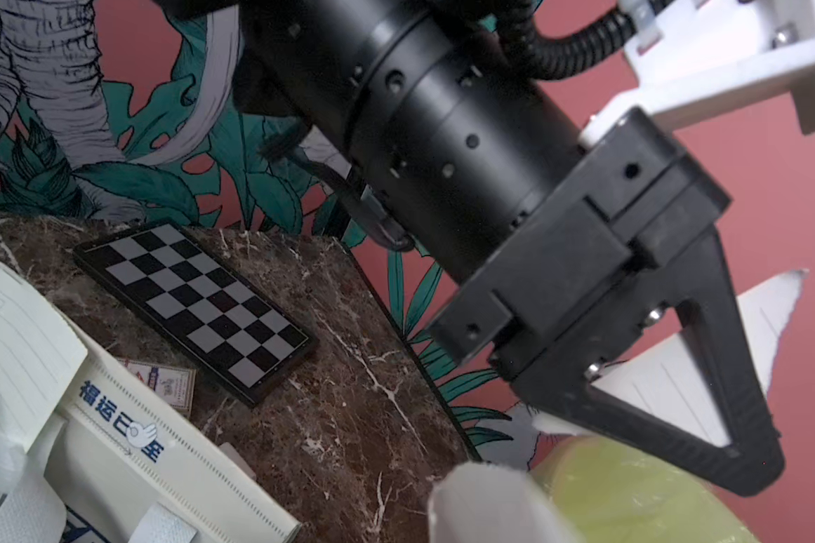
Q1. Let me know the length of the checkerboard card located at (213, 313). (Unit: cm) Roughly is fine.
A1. 28 cm end to end.

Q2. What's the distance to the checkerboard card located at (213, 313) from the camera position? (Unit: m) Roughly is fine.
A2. Approximately 0.61 m.

